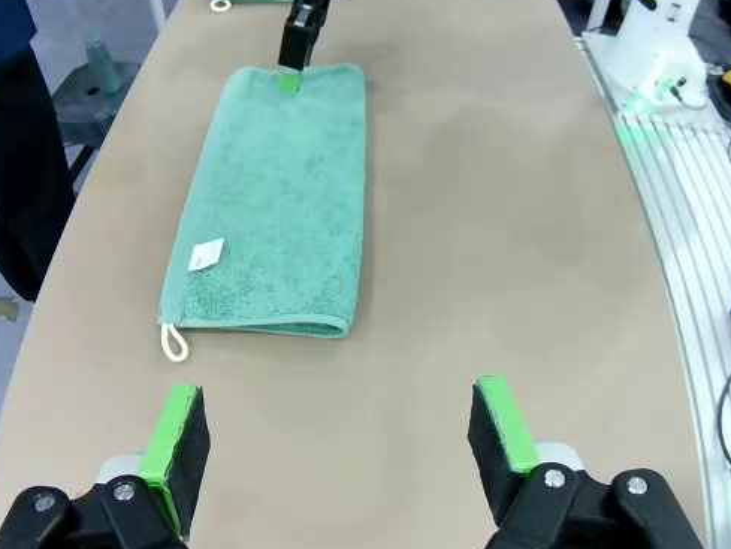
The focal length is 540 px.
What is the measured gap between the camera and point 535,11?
2.423 feet

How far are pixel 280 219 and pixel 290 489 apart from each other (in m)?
0.247

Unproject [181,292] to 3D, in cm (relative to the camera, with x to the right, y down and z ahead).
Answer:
(-16.0, 1.6, 45.6)

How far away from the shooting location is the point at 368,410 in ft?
1.338

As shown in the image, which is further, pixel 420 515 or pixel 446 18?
pixel 446 18

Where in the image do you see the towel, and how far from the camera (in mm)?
(274, 205), 510 mm

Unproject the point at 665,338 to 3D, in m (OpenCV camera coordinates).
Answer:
(0.276, 0.061, 0.445)

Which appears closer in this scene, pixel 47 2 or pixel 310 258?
pixel 310 258

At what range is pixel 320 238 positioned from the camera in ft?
1.614

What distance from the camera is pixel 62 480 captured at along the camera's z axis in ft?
1.183

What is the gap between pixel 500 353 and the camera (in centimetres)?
43.6

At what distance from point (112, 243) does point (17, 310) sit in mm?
1242

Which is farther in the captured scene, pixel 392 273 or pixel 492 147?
pixel 492 147

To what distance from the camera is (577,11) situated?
94.48 inches

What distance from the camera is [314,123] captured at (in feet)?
1.888

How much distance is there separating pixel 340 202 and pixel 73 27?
2.527 meters

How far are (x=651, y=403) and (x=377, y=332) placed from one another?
0.803ft

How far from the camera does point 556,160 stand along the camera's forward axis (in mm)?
559
